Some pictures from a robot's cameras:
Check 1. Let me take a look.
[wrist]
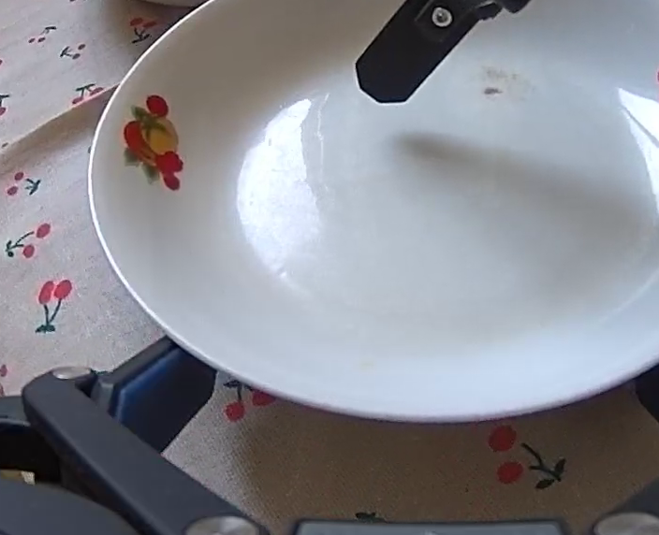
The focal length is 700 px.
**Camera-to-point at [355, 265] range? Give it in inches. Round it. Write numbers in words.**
seven inches

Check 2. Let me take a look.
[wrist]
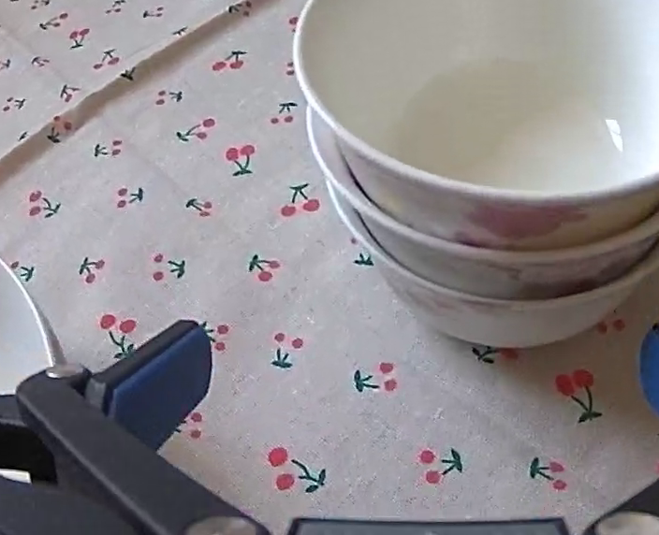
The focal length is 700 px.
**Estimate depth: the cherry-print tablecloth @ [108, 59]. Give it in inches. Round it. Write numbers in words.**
thirteen inches

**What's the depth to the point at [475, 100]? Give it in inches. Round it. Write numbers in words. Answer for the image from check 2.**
eight inches

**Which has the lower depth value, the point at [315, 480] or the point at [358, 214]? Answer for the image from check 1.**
the point at [315, 480]

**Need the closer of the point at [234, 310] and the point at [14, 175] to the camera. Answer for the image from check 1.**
the point at [234, 310]

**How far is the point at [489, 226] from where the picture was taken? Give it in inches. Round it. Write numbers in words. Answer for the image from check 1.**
seven inches

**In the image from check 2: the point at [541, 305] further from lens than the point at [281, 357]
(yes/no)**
no

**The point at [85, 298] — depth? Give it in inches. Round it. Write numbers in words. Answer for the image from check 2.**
ten inches

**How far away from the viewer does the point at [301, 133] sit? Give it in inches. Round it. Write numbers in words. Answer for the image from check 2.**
eleven inches

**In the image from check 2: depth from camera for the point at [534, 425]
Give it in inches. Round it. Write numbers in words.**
eight inches

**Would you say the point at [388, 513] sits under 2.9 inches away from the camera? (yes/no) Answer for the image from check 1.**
no

